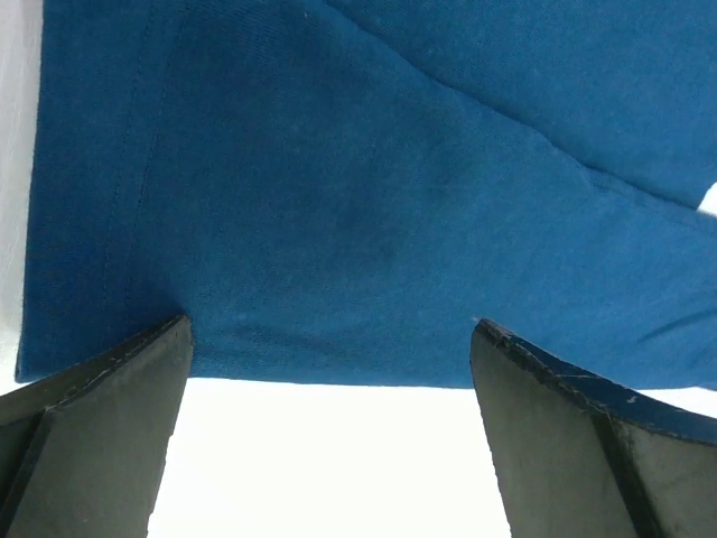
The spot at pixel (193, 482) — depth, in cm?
about 18.0 centimeters
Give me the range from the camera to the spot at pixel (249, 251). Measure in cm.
about 14.8 centimeters
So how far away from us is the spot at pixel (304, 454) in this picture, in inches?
about 7.9 inches
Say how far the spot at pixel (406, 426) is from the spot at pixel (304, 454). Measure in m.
about 0.050 meters
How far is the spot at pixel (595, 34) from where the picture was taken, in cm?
about 17.1 centimeters
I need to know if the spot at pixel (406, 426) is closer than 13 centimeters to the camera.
no
